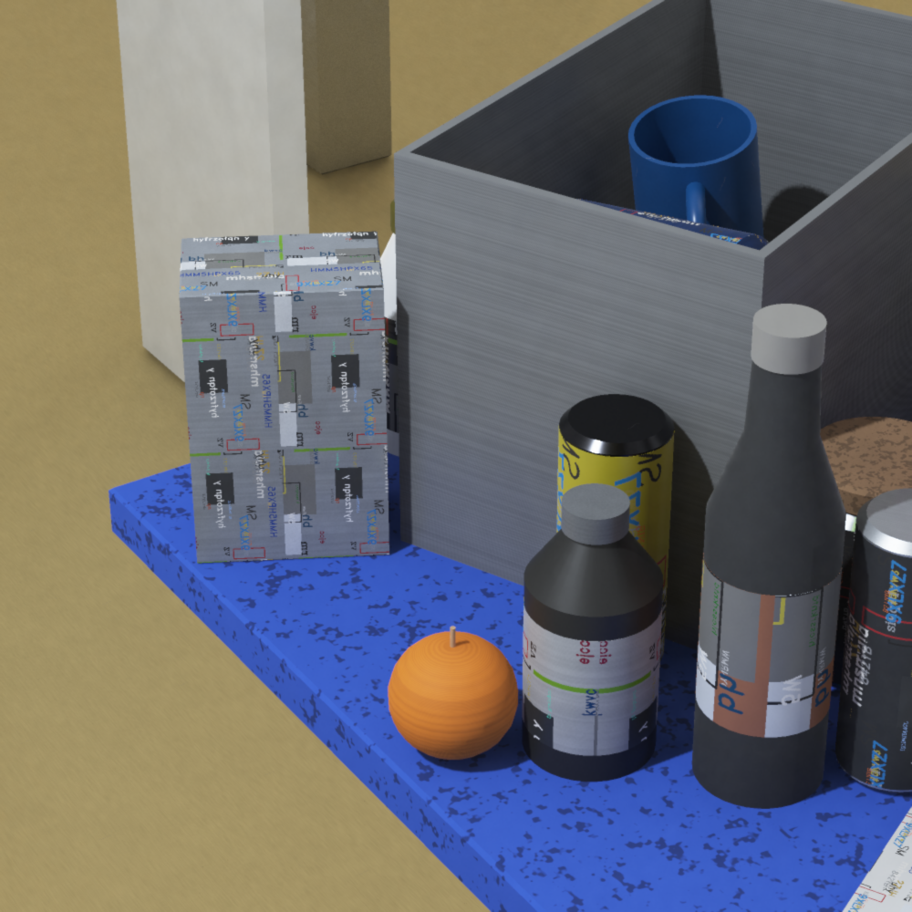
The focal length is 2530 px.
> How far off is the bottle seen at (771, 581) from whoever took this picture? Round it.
107 centimeters
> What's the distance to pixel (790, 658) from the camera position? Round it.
109 centimeters
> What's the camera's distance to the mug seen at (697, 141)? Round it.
138 centimeters
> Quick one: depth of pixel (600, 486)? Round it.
112 centimeters
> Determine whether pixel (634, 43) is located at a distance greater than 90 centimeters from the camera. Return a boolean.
true
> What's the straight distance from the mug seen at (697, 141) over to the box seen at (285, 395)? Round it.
28 centimeters
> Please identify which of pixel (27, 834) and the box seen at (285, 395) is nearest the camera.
the box seen at (285, 395)
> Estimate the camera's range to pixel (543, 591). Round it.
111 centimeters
